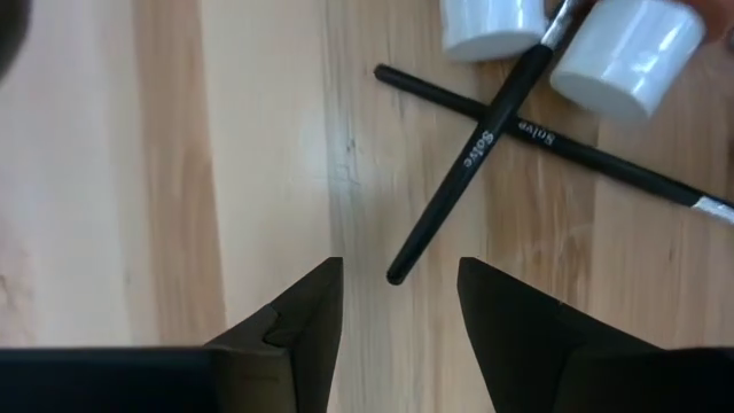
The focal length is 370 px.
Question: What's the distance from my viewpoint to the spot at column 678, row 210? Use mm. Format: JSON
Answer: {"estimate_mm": 114}

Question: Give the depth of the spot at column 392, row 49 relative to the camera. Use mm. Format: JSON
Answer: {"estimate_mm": 120}

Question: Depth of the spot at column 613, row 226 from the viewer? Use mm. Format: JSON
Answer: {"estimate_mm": 117}

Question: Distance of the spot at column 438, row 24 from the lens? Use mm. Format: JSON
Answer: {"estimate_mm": 117}

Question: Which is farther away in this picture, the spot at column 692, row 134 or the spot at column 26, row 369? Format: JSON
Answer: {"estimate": "spot at column 692, row 134"}

